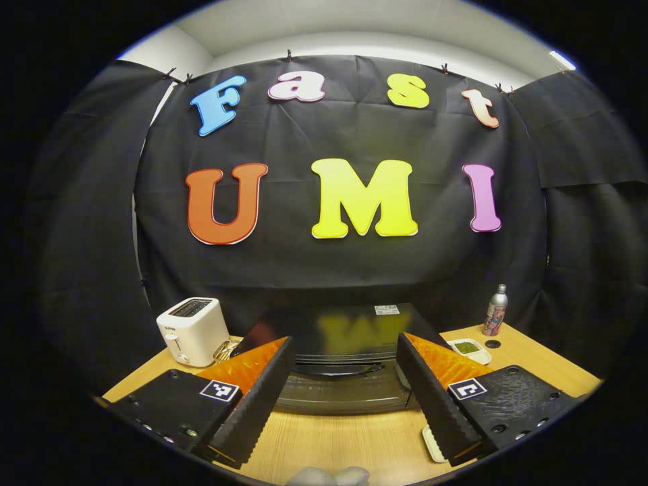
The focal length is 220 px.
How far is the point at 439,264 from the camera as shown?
2.007ft

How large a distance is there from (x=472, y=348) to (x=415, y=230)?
0.431 meters

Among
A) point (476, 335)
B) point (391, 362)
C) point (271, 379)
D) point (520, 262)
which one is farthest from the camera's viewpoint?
point (520, 262)

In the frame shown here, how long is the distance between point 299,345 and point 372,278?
1.276ft

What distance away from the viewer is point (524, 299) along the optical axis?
0.583 meters

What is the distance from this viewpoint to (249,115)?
649 mm

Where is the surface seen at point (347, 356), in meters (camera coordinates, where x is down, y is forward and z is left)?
(0.168, 0.246, -0.027)

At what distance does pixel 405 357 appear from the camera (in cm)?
11.5

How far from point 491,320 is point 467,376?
22.18 inches

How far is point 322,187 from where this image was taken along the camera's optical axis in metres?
0.635

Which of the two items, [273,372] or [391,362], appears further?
[391,362]

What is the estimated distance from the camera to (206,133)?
0.646 metres

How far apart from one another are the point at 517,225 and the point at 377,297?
64.7cm

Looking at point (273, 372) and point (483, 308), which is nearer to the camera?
point (273, 372)

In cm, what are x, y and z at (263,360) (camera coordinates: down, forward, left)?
(7.7, 10.6, 3.8)

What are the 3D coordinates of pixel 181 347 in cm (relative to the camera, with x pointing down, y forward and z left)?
(27.2, 37.0, 34.7)

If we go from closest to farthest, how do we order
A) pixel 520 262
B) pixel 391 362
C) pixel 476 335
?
pixel 391 362
pixel 476 335
pixel 520 262

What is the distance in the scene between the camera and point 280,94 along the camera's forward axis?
0.645 m

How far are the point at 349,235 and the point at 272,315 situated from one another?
344 millimetres

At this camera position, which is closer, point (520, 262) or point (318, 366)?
point (318, 366)

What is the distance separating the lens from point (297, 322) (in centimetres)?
36.6

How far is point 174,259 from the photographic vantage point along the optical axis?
62.9 centimetres

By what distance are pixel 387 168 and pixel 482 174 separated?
37.5cm
